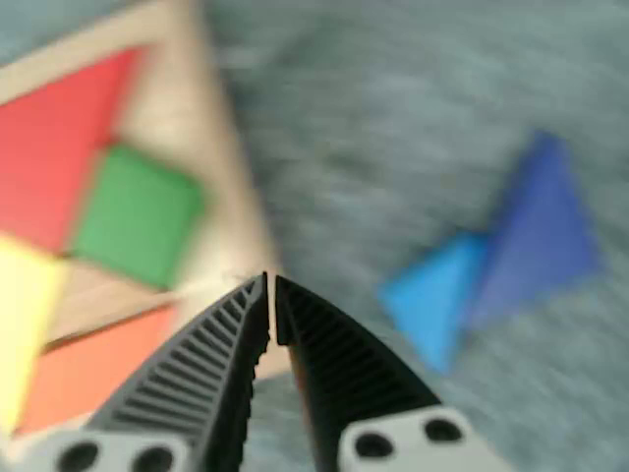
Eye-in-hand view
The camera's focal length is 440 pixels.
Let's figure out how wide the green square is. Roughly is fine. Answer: 3 cm
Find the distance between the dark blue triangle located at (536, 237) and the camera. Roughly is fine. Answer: 13 cm
